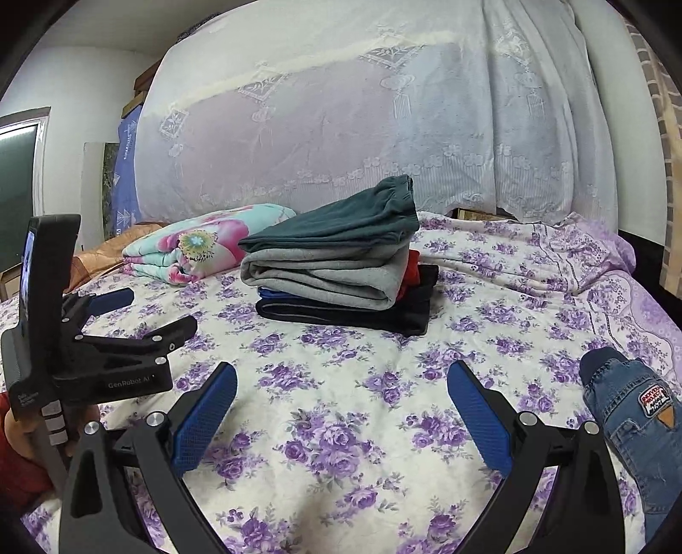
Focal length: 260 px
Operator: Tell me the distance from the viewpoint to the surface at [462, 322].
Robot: About 32.9cm from the camera.
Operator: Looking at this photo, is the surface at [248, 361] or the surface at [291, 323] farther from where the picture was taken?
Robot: the surface at [291, 323]
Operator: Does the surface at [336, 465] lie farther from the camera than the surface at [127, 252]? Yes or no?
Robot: No.
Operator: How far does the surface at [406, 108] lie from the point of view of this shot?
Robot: Roughly 55.2cm from the viewpoint.
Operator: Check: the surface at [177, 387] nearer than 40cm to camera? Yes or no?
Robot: Yes.
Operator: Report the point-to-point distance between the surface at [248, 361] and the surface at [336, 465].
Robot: Close to 16.1cm.
